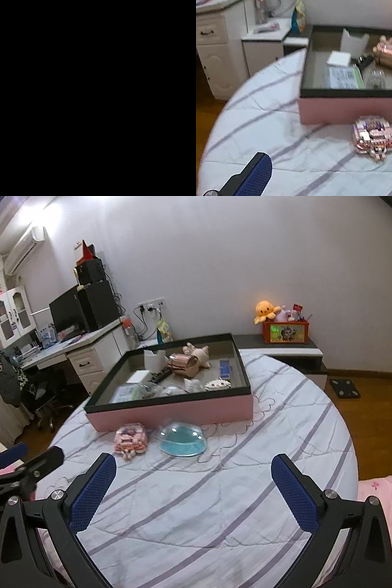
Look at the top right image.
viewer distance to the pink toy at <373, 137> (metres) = 0.21
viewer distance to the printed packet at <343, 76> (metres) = 0.29
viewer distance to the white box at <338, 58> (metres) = 0.35
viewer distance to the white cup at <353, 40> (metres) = 0.35
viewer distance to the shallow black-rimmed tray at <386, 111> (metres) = 0.24
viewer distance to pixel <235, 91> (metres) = 1.37
